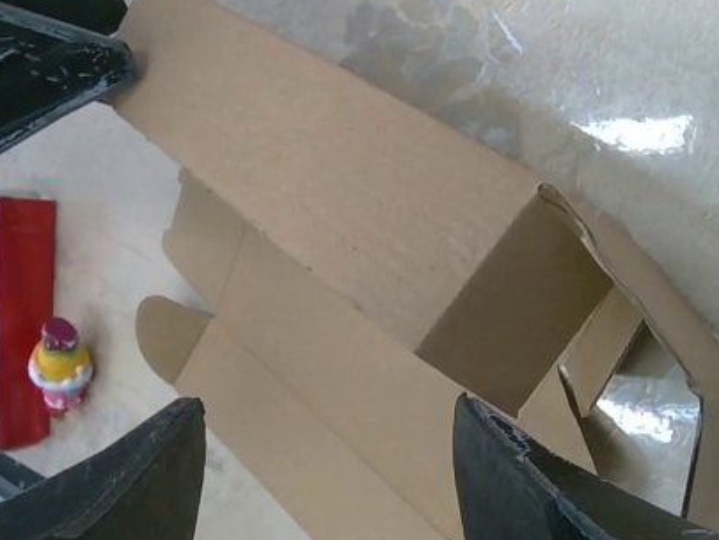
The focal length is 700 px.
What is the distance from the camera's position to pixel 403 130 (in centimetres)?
18.3

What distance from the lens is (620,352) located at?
23.4 cm

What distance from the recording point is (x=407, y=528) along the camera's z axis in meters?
0.300

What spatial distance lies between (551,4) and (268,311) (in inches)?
7.41

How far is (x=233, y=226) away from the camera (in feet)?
1.206

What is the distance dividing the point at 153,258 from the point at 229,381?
0.098 meters

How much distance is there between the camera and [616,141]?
0.239m

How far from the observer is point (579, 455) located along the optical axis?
24.5 cm

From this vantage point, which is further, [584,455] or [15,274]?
[15,274]

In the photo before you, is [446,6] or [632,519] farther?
[446,6]

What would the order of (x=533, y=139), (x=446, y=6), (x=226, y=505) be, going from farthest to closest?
(x=226, y=505), (x=446, y=6), (x=533, y=139)

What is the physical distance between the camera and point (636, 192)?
0.235 metres

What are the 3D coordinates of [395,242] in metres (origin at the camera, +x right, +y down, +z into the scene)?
(0.009, -0.007, 0.175)

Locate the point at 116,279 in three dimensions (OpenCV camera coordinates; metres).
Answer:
(-0.158, 0.007, 0.447)

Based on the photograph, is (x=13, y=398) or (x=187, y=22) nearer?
(x=187, y=22)

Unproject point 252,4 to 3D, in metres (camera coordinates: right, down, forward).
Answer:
(-0.053, -0.130, 0.352)

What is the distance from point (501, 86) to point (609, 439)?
0.134 meters

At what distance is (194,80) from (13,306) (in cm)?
33.1

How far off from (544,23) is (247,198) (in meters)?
0.128

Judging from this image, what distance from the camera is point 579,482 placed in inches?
3.72

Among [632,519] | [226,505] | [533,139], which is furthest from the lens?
[226,505]

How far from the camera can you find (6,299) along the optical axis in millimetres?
480

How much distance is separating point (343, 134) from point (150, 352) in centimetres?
25.9
